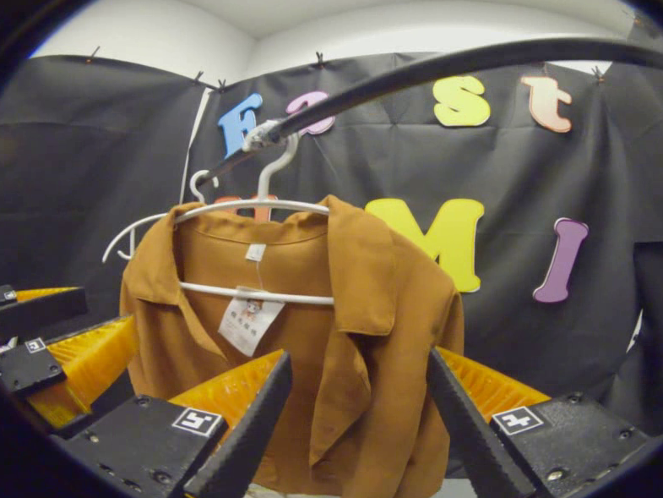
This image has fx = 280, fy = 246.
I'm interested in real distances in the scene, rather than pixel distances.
The vector from the point at x=413, y=446 to the point at x=216, y=95 has a length of 63.9 inches.
The distance from the camera to the point at x=253, y=133 is 9.7 inches.
Going straight from the point at x=328, y=432 to the point at x=426, y=348 covers 6.2 inches.
From the lens, the point at x=216, y=95 is about 43.5 inches away.
The point at x=413, y=446 appears at a camera distance of 8.3 inches.
Measured from the camera, the point at x=328, y=432 is 9.0 inches away.
The range from the camera to the point at x=343, y=281 is 7.7 inches.
Comparing the point at x=405, y=142 and the point at x=426, y=348, the smaller distance from the camera belongs to the point at x=426, y=348.
